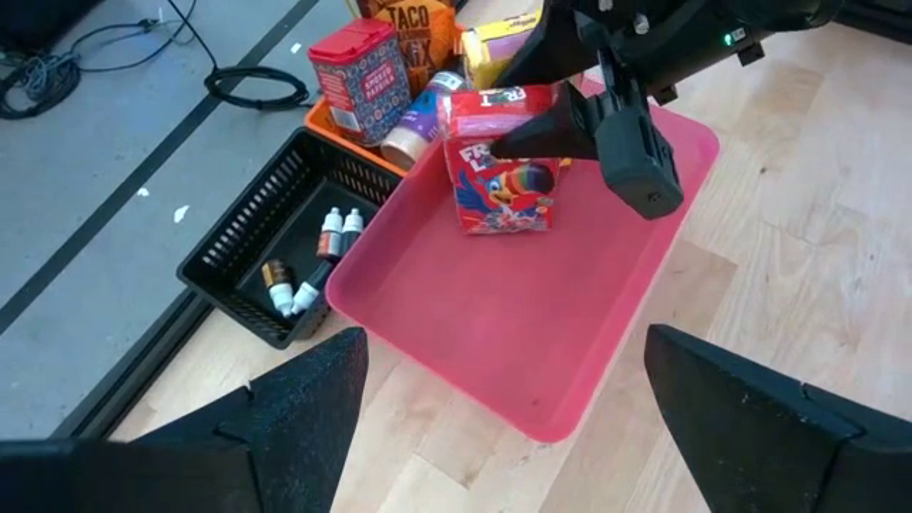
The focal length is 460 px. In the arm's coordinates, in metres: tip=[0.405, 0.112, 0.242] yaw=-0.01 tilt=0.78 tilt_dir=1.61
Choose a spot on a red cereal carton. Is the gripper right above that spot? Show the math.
Red cereal carton: pixel (505, 187)
Going straight down, the gripper lands at: (493, 430)
Error right in the image ≈ 0.012 m
Error up in the image ≈ 0.150 m
Image right, in the arm's axes = (cos(yaw), sin(yaw)) = (cos(-0.01), sin(-0.01)) = (1.000, -0.010)
Image up, in the arm's axes = (-sin(yaw), cos(yaw)) = (0.010, 1.000)
Move = error right * image right + error up * image up = 0.012 * (1.000, -0.010) + 0.150 * (0.010, 1.000) = (0.013, 0.150) m
Target = tip + move = (0.405, 0.112) + (0.013, 0.150) = (0.418, 0.262) m
Distance to move = sqrt(0.013^2 + 0.150^2) = 0.151 m
Lined up (within 0.02 m)? 0.151 >= 0.02, so no
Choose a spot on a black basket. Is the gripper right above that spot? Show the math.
Black basket: pixel (315, 177)
Going straight down, the gripper lands at: (493, 430)
Error right in the image ≈ -0.152 m
Error up in the image ≈ 0.211 m
Image right, in the arm's axes = (cos(yaw), sin(yaw)) = (cos(-0.01), sin(-0.01)) = (1.000, -0.010)
Image up, in the arm's axes = (-sin(yaw), cos(yaw)) = (0.010, 1.000)
Move = error right * image right + error up * image up = -0.152 * (1.000, -0.010) + 0.211 * (0.010, 1.000) = (-0.150, 0.213) m
Target = tip + move = (0.405, 0.112) + (-0.150, 0.213) = (0.255, 0.325) m
Distance to move = sqrt((-0.150)^2 + 0.213^2) = 0.261 m
Lined up (within 0.02 m)? 0.261 >= 0.02, so no
